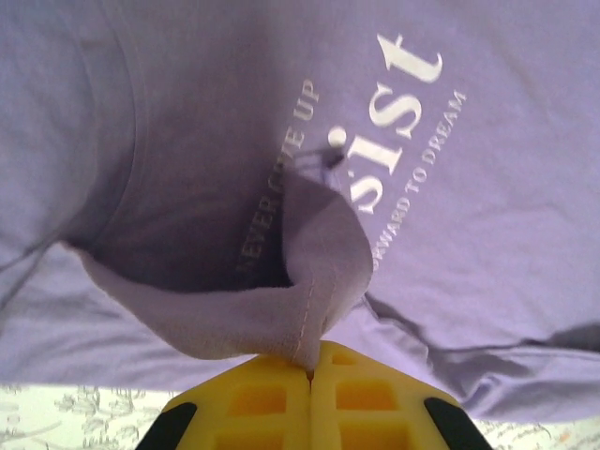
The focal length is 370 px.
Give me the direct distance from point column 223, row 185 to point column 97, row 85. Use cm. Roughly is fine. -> It comes to 7 cm.
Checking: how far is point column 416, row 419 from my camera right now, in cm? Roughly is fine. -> Estimated at 6 cm.
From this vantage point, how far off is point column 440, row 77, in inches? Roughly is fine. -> About 8 in.
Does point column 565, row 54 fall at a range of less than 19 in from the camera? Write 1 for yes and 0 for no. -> 1
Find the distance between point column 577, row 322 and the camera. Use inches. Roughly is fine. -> Around 14 in.
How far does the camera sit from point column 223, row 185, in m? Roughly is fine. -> I'd say 0.20 m.
